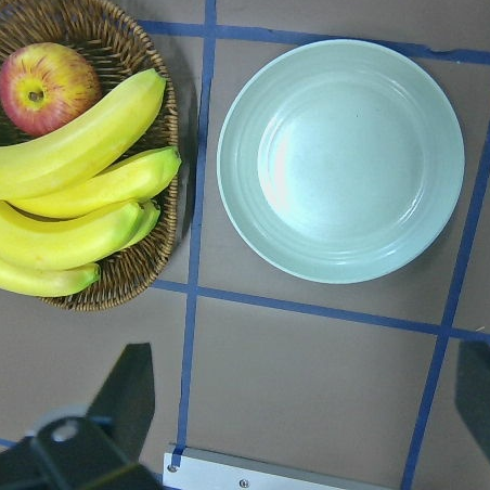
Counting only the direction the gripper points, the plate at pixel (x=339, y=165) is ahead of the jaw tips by 27.8 cm.
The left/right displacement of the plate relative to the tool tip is 4.2 cm right.
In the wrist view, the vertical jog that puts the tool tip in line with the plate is 3.5 cm up.
